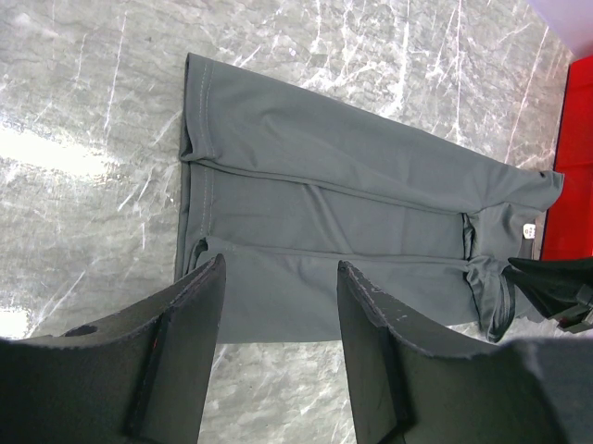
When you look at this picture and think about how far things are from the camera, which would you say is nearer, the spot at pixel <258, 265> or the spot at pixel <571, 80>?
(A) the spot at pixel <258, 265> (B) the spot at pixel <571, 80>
(A)
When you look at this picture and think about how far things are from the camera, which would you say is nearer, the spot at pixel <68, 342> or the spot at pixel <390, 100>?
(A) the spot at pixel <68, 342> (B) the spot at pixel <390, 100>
(A)
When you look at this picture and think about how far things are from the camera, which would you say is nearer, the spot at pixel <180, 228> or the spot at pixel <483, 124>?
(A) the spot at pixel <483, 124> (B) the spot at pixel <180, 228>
(B)
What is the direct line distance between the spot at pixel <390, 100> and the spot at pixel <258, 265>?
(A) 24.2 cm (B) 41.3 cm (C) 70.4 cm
(A)
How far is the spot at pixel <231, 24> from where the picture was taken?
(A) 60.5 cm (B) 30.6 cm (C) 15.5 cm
(B)
